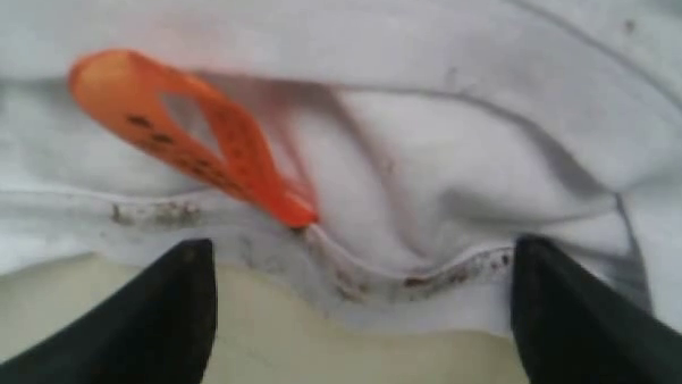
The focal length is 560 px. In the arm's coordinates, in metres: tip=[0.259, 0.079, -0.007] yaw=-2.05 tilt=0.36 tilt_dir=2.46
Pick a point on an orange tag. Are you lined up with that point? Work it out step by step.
Orange tag: at (247, 178)
Spot straight below the gripper: (369, 279)
Offset right in the image ≈ -0.019 m
Offset up in the image ≈ 0.042 m
Image right, in the arm's axes = (cos(yaw), sin(yaw)) = (cos(-2.05), sin(-2.05)) = (-0.461, -0.887)
Image up, in the arm's axes = (-sin(yaw), cos(yaw)) = (0.887, -0.461)
Move = offset right × image right + offset up × image up = -0.019 × (-0.461, -0.887) + 0.042 × (0.887, -0.461) = (0.046, -0.003) m
New position = tip + move = (0.259, 0.079) + (0.046, -0.003) = (0.305, 0.076) m
Distance to move = √(0.046² + (-0.003)²) = 0.046 m
Lined up (within 0.02 m)? 0.046 ≥ 0.02, so no
